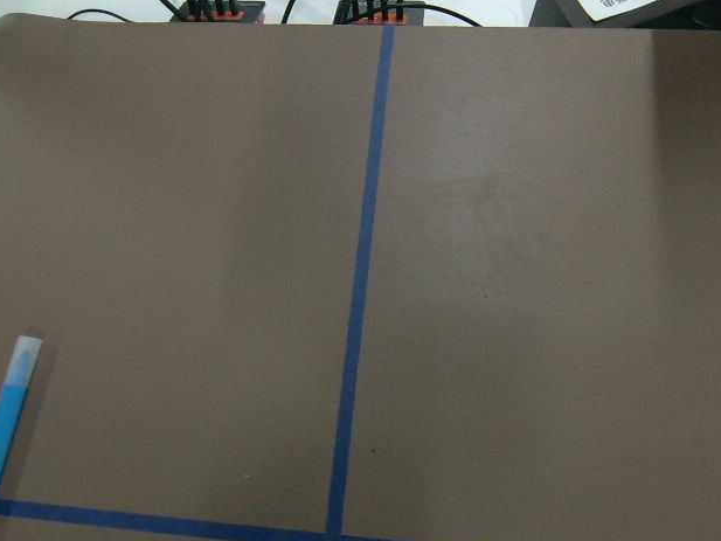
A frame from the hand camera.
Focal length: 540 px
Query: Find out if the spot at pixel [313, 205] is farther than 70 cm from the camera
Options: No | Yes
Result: No
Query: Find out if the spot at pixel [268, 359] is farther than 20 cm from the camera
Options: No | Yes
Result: Yes
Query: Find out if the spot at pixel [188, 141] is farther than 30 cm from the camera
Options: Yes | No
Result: Yes
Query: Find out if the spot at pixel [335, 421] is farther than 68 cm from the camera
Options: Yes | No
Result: No
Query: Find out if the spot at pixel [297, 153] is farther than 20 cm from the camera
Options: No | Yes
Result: Yes
